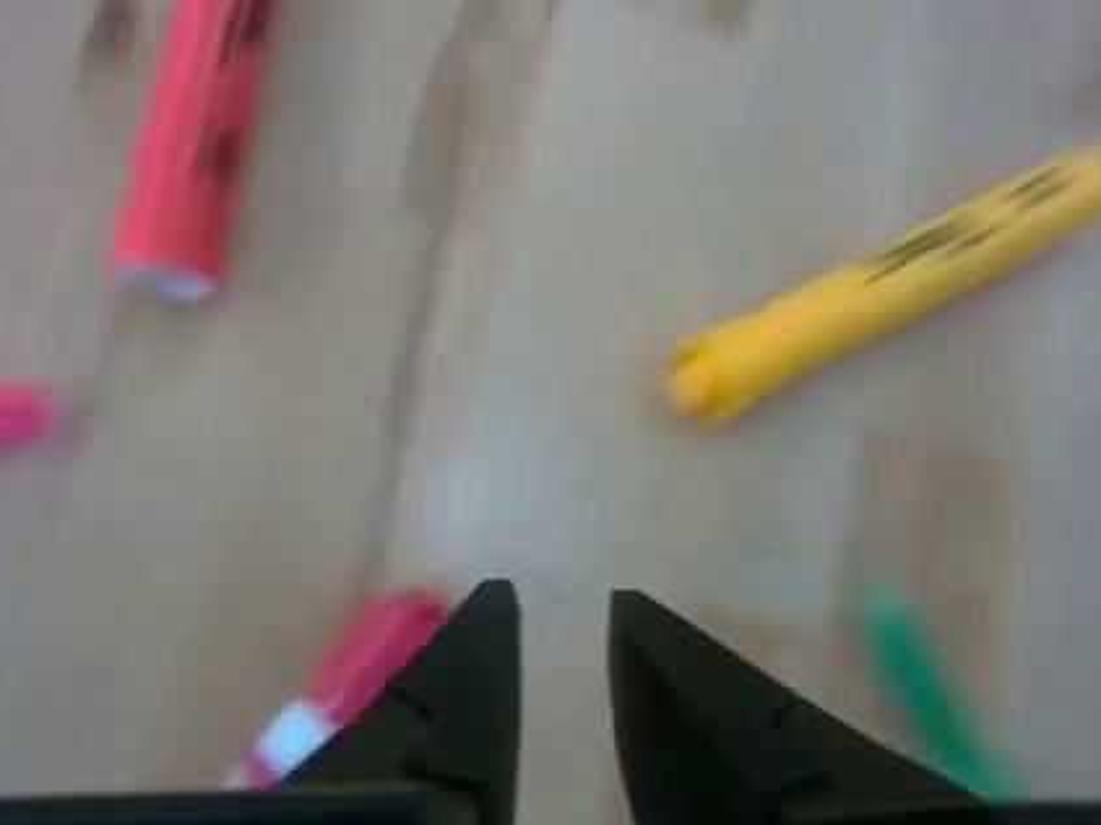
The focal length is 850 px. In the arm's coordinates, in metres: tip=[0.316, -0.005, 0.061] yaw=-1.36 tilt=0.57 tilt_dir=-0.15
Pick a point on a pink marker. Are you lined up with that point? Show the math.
Pink marker: at (399, 620)
Where the gripper would land: (492, 624)
Error right in the image ≈ -0.018 m
Error up in the image ≈ 0.001 m
Image right, in the arm's axes = (cos(yaw), sin(yaw)) = (cos(-1.36), sin(-1.36)) = (0.209, -0.978)
Image up, in the arm's axes = (-sin(yaw), cos(yaw)) = (0.978, 0.209)
Move = error right * image right + error up * image up = -0.018 * (0.209, -0.978) + 0.001 * (0.978, 0.209) = (-0.003, 0.018) m
Goal = tip + move = (0.316, -0.005) + (-0.003, 0.018) = (0.313, 0.013) m
Distance to move = sqrt((-0.003)^2 + 0.018^2) = 0.018 m
Lined up (within 0.02 m)? 0.018 < 0.02, so yes
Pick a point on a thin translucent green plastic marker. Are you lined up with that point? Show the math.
Thin translucent green plastic marker: at (909, 667)
Where the gripper would land: (492, 624)
Error right in the image ≈ 0.090 m
Error up in the image ≈ -0.009 m
Image right, in the arm's axes = (cos(yaw), sin(yaw)) = (cos(-1.36), sin(-1.36)) = (0.209, -0.978)
Image up, in the arm's axes = (-sin(yaw), cos(yaw)) = (0.978, 0.209)
Move = error right * image right + error up * image up = 0.090 * (0.209, -0.978) + (-0.009) * (0.978, 0.209) = (0.010, -0.090) m
Goal = tip + move = (0.316, -0.005) + (0.010, -0.090) = (0.326, -0.095) m
Distance to move = sqrt(0.010^2 + (-0.090)^2) = 0.091 m
Lined up (within 0.02 m)? 0.091 >= 0.02, so no
